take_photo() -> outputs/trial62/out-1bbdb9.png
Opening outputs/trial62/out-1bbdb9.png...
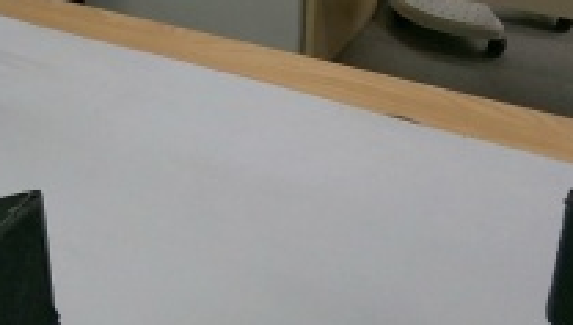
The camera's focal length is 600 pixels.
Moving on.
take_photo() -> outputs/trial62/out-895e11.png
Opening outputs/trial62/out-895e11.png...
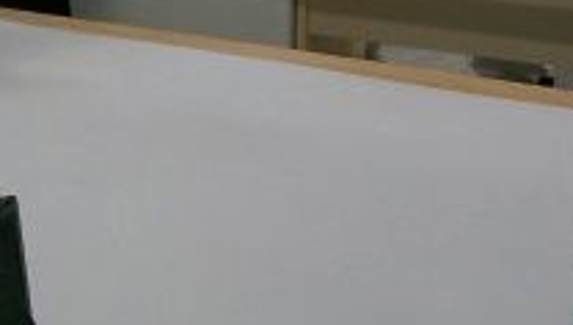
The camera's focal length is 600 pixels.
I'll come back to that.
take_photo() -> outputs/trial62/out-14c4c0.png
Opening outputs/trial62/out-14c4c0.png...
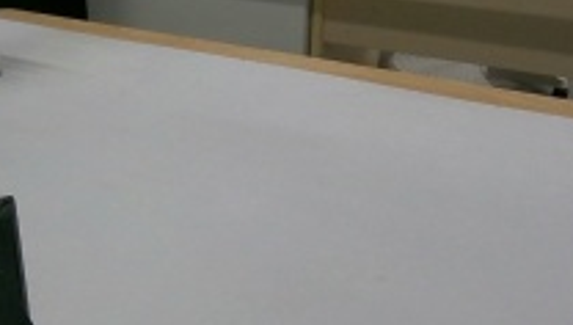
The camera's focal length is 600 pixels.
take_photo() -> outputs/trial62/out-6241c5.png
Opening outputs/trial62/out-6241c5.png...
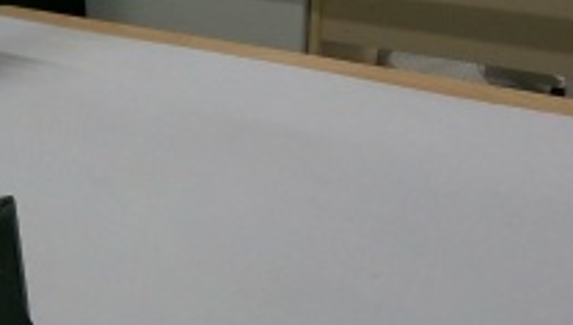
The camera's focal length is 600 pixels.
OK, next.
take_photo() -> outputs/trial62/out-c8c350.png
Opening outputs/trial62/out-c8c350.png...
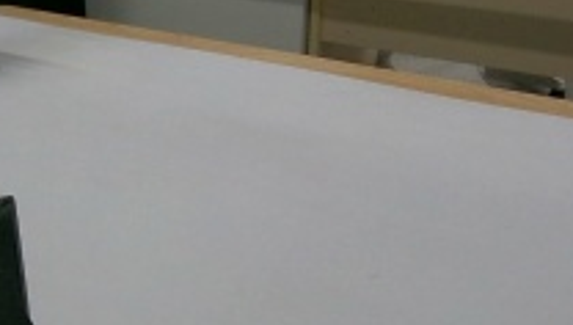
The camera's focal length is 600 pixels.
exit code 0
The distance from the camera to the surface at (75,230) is 26.8 centimeters.
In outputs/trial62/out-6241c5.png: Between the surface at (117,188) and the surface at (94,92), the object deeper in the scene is the surface at (94,92).
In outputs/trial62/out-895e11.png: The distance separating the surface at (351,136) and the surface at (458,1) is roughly 116.2 centimeters.
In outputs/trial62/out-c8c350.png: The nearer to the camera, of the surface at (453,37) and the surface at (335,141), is the surface at (335,141).
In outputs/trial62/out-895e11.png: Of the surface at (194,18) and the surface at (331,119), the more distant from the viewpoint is the surface at (194,18).
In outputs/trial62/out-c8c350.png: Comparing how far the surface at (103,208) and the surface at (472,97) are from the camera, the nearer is the surface at (103,208).
